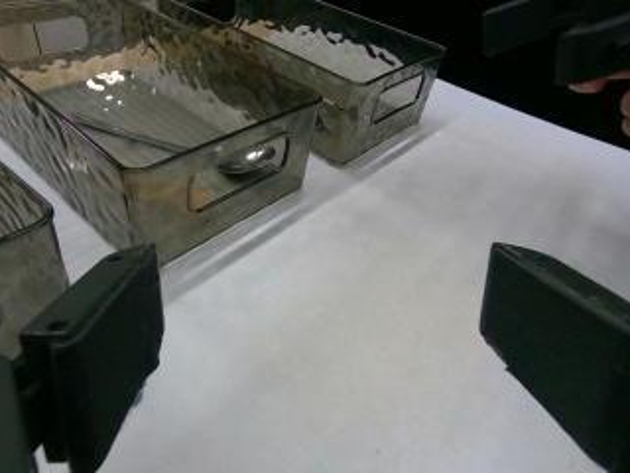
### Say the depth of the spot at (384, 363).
23.7 centimeters.

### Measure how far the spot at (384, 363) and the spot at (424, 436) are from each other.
4.1 centimeters.

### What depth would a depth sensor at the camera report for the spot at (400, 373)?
23.4 centimeters.

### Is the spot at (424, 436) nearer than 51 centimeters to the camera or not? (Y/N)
Y.

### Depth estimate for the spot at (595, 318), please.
6.6 centimeters.

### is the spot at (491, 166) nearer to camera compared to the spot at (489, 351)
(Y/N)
N.

